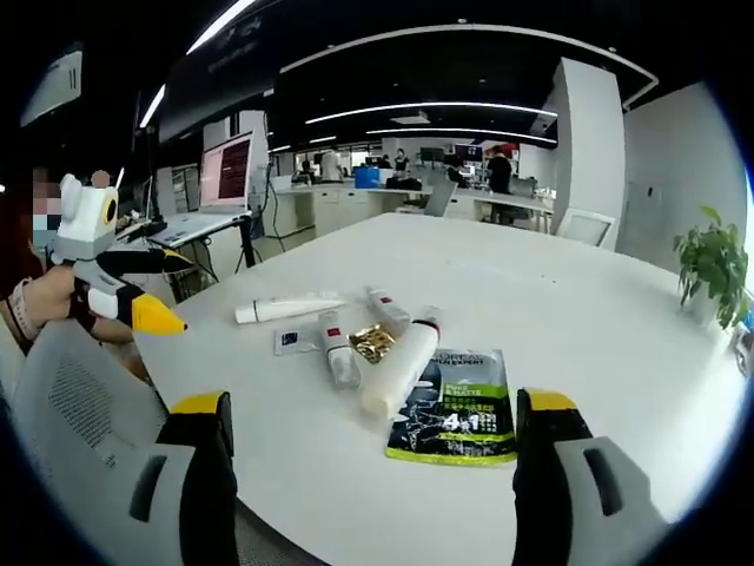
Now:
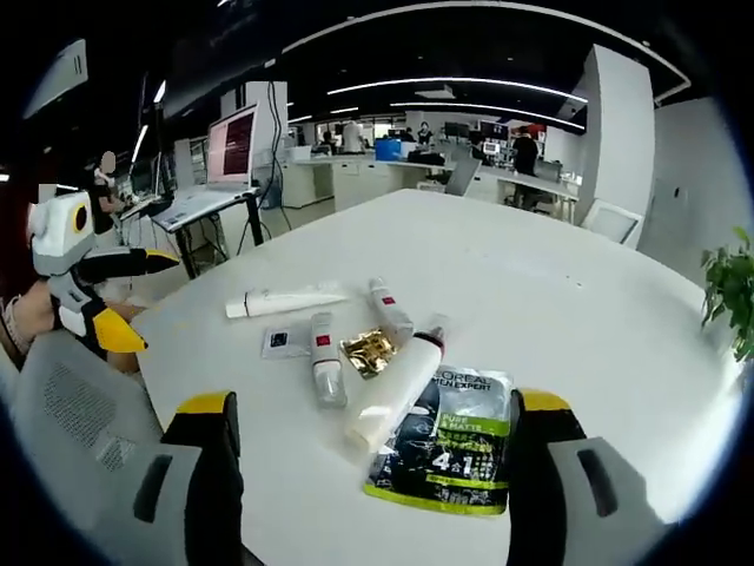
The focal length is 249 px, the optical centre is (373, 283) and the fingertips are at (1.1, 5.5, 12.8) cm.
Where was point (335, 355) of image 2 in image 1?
[346, 343]
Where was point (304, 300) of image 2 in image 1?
[308, 305]
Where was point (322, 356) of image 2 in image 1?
[334, 344]
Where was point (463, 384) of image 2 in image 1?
[459, 362]
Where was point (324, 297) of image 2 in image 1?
[326, 303]
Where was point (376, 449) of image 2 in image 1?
[392, 417]
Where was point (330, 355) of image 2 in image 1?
[342, 343]
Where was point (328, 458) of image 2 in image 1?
[347, 428]
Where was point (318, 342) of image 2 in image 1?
[329, 333]
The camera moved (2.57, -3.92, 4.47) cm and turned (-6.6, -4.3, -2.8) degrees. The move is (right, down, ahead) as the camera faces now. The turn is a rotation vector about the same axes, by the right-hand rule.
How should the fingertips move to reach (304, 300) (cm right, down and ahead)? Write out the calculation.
Match in image 1: (308, 305)
Lens distortion: small
Without the rotation = (308, 305) rotated by (6.6, 4.3, 2.8) degrees = (327, 273)
Parallax in y = 273 - 300 = -27 px
Pixels from centre = 273 - 283 = -10 px
Depth = (focal length * move down - pixels from centre * move ahead) / parallax = (249 * (-3.92) - (-10) * 4.47) / (-27) = (-976.08 - (-44.7)) / (-27) = -931.38 / (-27) = 34.5 cm
Right of the camera ~ -9.9 cm
Down from the camera ~ 2.4 cm
Offset = (right, down, depth) - fingertips = (-9.9, 2.4, 34.5) - (1.1, 5.5, 12.8) = (-11.0, -3.1, 21.7) cm
Would the fingertips close on that exact spot? no
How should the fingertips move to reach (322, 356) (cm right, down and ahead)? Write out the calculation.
Match in image 1: (334, 344)
Lens distortion: small
Without the rotation = (334, 344) rotated by (6.6, 4.3, 2.8) degrees = (351, 312)
Parallax in y = 312 - 356 = -44 px
Pixels from centre = 312 - 283 = 29 px
Depth = (focal length * move down - pixels from centre * move ahead) / parallax = (249 * (-3.92) - 29 * 4.47) / (-44) = (-976.08 - 129.63) / (-44) = -1105.71 / (-44) = 25.1 cm
Right of the camera ~ -5.5 cm
Down from the camera ~ 7.8 cm
Offset = (right, down, depth) - fingertips = (-5.5, 7.8, 25.1) - (1.1, 5.5, 12.8) = (-6.6, 2.3, 12.3) cm
Would the fingertips close on that exact spot? no
